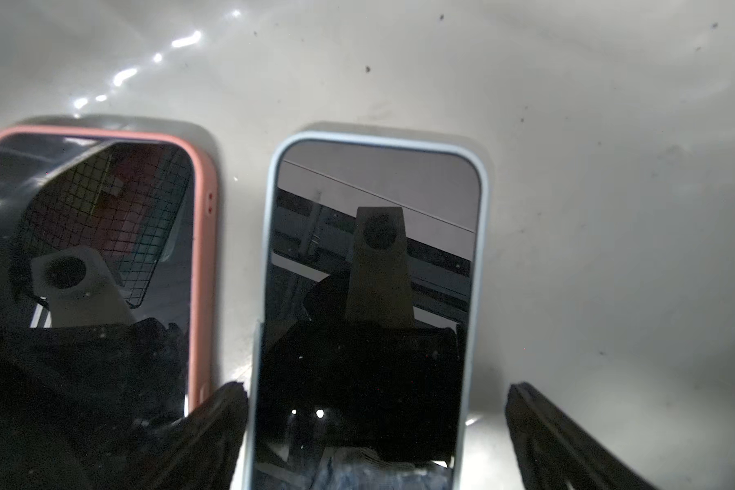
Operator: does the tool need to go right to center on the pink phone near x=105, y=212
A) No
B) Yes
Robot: A)
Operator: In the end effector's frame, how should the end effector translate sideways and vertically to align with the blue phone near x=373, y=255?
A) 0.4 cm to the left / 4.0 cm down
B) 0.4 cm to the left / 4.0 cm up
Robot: B)
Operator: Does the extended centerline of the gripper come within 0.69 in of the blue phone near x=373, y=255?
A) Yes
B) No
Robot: B)
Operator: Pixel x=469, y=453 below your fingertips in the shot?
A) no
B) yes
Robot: B)
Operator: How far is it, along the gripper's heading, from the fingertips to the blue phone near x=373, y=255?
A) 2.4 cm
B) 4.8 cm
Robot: A)
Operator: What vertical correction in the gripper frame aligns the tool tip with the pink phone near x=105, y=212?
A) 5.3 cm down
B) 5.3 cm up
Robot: B)
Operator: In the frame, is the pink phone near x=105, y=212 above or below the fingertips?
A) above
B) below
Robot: A)
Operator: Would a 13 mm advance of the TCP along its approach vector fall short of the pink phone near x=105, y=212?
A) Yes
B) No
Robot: A)
